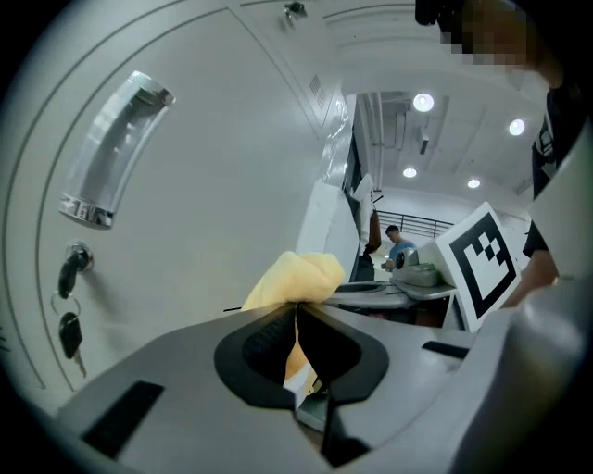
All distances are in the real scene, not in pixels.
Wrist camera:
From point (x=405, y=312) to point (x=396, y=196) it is 6771mm.
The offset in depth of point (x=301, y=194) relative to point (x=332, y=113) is -47mm.
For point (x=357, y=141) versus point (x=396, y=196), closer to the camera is point (x=357, y=141).
